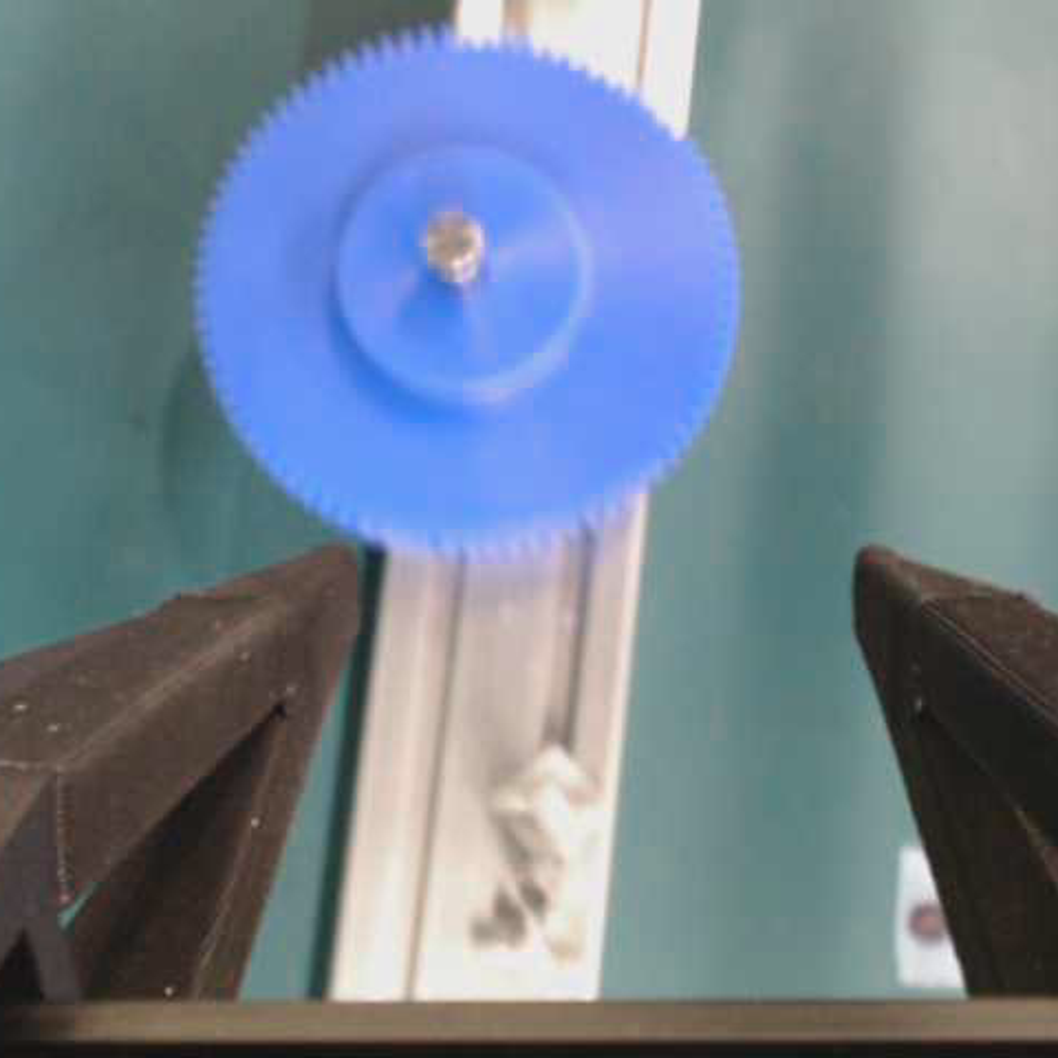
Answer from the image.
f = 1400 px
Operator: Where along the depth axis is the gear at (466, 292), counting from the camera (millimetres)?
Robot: Roughly 295 millimetres.
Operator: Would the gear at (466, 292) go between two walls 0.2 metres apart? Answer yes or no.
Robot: Yes.
